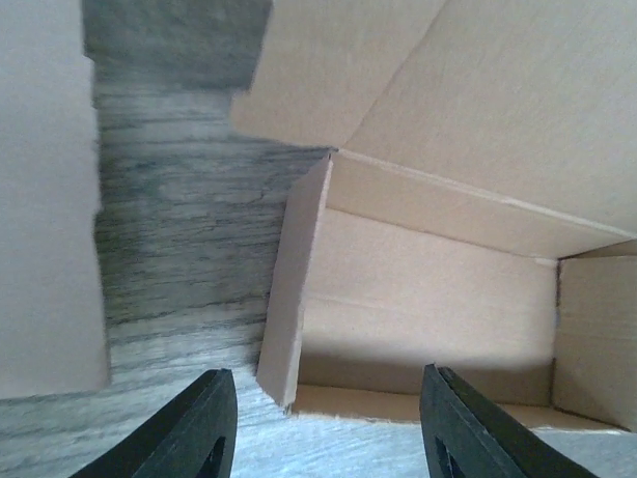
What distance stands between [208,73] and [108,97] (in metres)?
0.047

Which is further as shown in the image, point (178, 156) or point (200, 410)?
point (178, 156)

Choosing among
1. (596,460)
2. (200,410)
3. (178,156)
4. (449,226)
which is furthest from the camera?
(596,460)

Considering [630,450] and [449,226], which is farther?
[630,450]

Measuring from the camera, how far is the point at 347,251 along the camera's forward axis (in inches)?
8.17

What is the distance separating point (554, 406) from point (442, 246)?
0.117 metres

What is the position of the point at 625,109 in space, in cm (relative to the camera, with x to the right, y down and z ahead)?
(9.5, -4.0, 12.3)

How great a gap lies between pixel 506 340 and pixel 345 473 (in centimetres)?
11.7

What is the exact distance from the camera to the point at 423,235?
0.734 ft

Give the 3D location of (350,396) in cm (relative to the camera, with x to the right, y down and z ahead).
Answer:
(1.4, 7.1, 18.2)

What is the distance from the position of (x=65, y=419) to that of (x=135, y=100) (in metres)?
0.137

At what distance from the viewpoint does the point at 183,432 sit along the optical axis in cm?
6.6

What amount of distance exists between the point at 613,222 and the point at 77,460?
259mm

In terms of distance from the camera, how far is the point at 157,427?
0.215 feet

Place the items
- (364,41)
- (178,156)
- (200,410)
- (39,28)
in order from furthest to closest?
(178,156), (39,28), (364,41), (200,410)

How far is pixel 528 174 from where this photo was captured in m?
0.161

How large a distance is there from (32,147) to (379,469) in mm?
204

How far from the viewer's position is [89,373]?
13.6cm

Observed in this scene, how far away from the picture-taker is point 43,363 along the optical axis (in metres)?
0.141

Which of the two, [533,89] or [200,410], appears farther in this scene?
[533,89]

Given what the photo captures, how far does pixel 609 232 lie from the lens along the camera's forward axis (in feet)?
0.672

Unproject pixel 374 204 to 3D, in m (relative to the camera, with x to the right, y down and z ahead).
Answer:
(0.027, -0.017, 0.198)

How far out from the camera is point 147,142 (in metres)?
0.184
